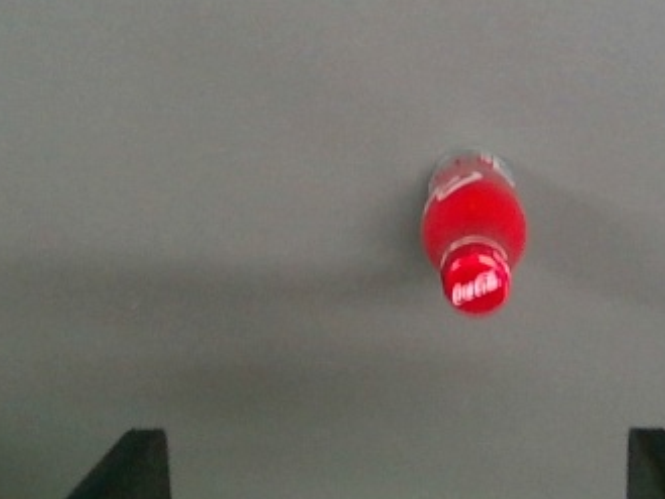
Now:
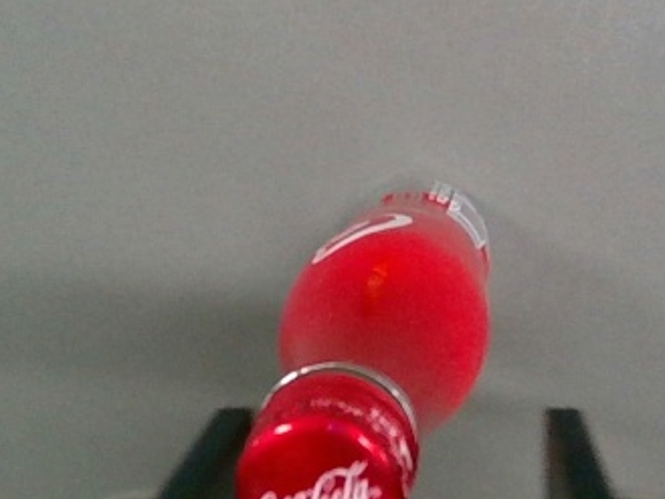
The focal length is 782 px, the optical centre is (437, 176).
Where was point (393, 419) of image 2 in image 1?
[501, 255]
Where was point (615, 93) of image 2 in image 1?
[586, 92]
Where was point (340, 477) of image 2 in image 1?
[485, 277]
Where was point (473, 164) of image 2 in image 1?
[501, 138]
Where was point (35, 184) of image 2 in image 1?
[227, 160]
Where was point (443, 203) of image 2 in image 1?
[489, 162]
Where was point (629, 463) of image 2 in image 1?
[600, 318]
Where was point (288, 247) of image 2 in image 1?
[387, 193]
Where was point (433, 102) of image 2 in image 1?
[475, 100]
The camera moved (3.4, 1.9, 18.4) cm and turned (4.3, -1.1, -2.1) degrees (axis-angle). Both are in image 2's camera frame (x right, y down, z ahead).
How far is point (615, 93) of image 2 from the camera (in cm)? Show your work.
Match in image 1: (586, 92)
Lens distortion: small
With the camera's turn undone = (586, 92) rotated by (-4.3, 1.1, 2.1) degrees = (603, 157)
Disparity in y = 157 - 93 = 64 px
Pixels from centre = 157 - 176 = -19 px
Depth = (focal length * move down - pixels from centre * move ahead) / disparity = (782 * 1.9 - (-19) * 18.4) / 64 = (1485.8 - (-349.6)) / 64 = 1835.4 / 64 = 28.7 cm
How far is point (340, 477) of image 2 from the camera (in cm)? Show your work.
Match in image 1: (485, 277)
Lens distortion: small
With the camera's turn undone = (485, 277) rotated by (-4.3, 1.1, 2.1) degrees = (496, 340)
Disparity in x = 496 - 340 = 156 px
Pixels from centre = 496 - 437 = 59 px
Depth = (focal length * move right - pixels from centre * move ahead) / disparity = (782 * 3.4 - 59 * 18.4) / 156 = (2658.8 - 1085.6) / 156 = 1573.2 / 156 = 10.1 cm
